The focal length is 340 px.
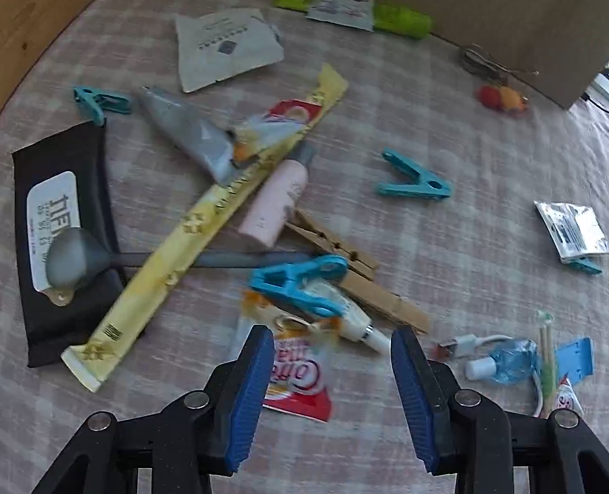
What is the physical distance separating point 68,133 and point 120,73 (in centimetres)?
6.8

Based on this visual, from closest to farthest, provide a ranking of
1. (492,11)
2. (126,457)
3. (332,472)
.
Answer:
(126,457) < (332,472) < (492,11)

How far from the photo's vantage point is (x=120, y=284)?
163mm

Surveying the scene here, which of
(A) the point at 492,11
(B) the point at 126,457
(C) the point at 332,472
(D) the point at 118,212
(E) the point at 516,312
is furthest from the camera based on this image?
(A) the point at 492,11

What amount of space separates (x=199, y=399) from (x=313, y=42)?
0.902 ft

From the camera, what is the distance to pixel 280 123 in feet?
0.577

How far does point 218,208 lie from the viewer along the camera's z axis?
6.97 inches

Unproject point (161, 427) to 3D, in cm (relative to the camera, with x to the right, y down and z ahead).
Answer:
(-3.4, 4.2, 6.7)

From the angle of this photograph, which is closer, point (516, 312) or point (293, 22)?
point (516, 312)

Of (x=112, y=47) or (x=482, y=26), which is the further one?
(x=482, y=26)

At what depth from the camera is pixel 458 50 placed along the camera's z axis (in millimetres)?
290

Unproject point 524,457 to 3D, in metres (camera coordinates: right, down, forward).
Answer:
(0.051, 0.051, 0.057)

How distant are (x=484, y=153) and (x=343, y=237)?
0.500ft

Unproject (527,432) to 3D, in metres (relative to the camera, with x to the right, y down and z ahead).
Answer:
(0.053, 0.046, 0.061)

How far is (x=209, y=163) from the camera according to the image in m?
0.181

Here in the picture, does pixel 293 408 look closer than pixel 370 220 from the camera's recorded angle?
Yes

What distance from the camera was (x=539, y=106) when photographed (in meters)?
0.293

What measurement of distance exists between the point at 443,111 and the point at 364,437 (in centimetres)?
25.3

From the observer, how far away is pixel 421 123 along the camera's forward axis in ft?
0.798

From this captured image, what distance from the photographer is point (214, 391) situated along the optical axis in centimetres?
8.3

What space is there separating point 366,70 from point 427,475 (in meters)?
0.302

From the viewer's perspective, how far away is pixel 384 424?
174 mm

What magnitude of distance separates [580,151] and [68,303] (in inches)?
19.32
